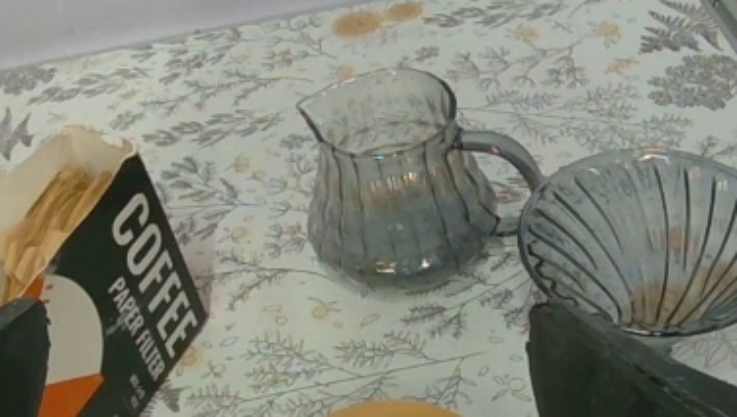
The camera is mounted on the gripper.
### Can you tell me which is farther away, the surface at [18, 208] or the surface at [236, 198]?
the surface at [236, 198]

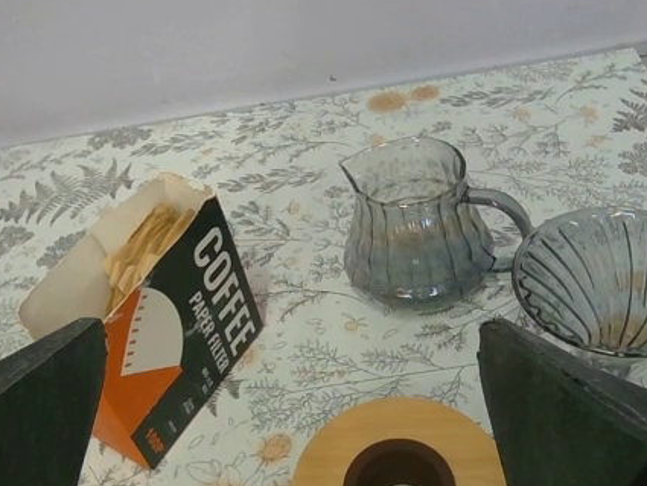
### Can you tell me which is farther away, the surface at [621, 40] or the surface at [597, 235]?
the surface at [621, 40]

